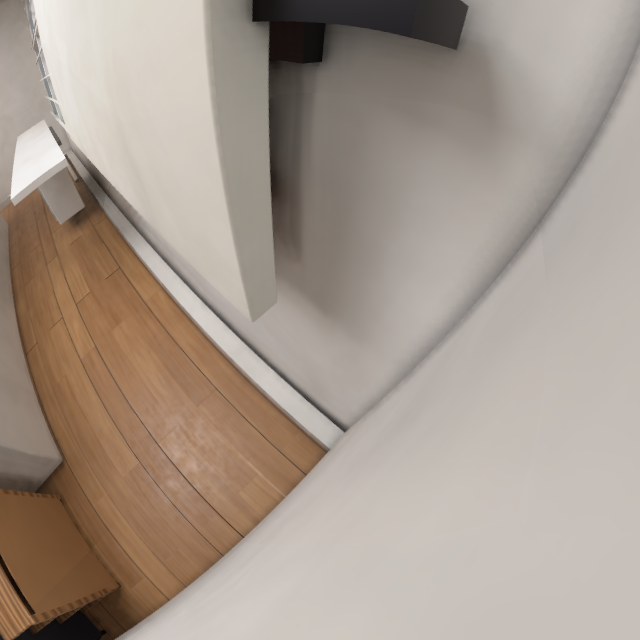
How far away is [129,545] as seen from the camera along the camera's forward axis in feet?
2.635

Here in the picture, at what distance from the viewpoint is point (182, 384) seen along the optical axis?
4.037 ft

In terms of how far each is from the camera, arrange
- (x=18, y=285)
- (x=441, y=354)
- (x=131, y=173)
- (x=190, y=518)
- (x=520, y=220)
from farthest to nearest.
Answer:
(x=18, y=285)
(x=190, y=518)
(x=131, y=173)
(x=441, y=354)
(x=520, y=220)

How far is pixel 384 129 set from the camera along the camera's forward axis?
0.813ft

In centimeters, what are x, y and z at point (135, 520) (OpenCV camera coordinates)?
(-81.5, 88.6, 87.4)

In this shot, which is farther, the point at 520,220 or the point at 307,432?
the point at 307,432

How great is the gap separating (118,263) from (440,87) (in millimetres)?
2001

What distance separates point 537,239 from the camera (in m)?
0.179

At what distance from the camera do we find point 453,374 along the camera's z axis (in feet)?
0.619

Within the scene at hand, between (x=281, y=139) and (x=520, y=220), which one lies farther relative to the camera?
(x=281, y=139)

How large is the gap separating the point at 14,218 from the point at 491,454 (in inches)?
163.87

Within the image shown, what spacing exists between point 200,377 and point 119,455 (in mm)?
572

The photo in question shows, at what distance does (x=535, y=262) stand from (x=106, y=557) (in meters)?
1.699

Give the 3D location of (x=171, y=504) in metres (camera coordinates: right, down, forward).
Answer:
(-0.636, 0.790, 0.947)

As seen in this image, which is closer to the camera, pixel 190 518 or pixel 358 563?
pixel 358 563

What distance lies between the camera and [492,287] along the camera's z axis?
0.268 metres

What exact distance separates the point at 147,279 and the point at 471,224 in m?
1.738

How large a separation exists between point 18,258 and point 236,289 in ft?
9.458

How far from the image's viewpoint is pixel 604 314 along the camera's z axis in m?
0.050

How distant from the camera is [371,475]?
0.594 feet

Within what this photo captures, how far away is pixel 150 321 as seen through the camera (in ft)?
4.520

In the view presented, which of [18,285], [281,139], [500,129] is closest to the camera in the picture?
[500,129]

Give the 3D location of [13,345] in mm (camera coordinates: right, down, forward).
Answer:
(-1912, 159, 1064)
